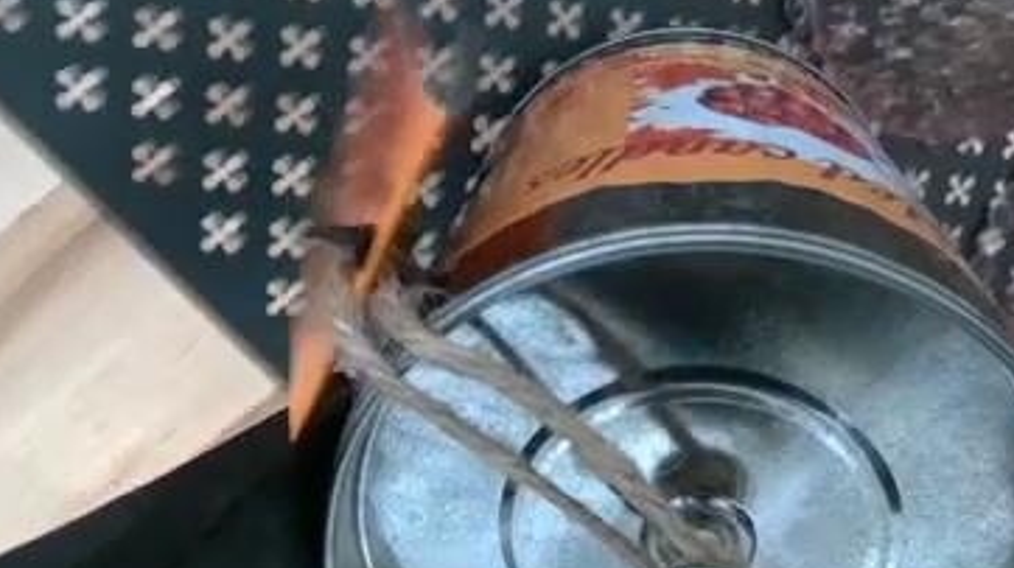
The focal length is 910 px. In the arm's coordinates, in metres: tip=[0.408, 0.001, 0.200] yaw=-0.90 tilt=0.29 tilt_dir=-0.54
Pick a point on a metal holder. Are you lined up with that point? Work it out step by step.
Metal holder: at (718, 454)
Spot straight below the gripper: (693, 427)
Error right in the image ~ -0.006 m (measured in the arm's xy plane; from this camera angle, the point appears right of the landing spot)
Error up in the image ~ 0.007 m (measured in the arm's xy plane; from this camera angle, the point appears below the landing spot)
Image right, in the arm's axes = (cos(yaw), sin(yaw)) = (cos(-0.90), sin(-0.90)) = (0.622, -0.783)
Image up, in the arm's axes = (-sin(yaw), cos(yaw)) = (0.783, 0.622)
Move = error right * image right + error up * image up = -0.006 * (0.622, -0.783) + 0.007 * (0.783, 0.622) = (0.002, 0.009) m
Goal = tip + move = (0.408, 0.001) + (0.002, 0.009) = (0.410, 0.010) m
Distance to move = sqrt(0.002**2 + 0.009**2) = 0.009 m
Lined up (within 0.02 m)? 0.009 < 0.02, so yes
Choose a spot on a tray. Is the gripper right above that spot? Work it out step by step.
Tray: at (127, 9)
Spot straight below the gripper: (693, 427)
Error right in the image ~ -0.072 m
Error up in the image ~ 0.051 m
Image right, in the arm's axes = (cos(yaw), sin(yaw)) = (cos(-0.90), sin(-0.90)) = (0.622, -0.783)
Image up, in the arm's axes = (-sin(yaw), cos(yaw)) = (0.783, 0.622)
Move = error right * image right + error up * image up = -0.072 * (0.622, -0.783) + 0.051 * (0.783, 0.622) = (-0.005, 0.088) m
Goal = tip + move = (0.408, 0.001) + (-0.005, 0.088) = (0.403, 0.089) m
Distance to move = sqrt((-0.005)**2 + 0.088**2) = 0.088 m
Lined up (within 0.02 m)? 0.088 >= 0.02, so no
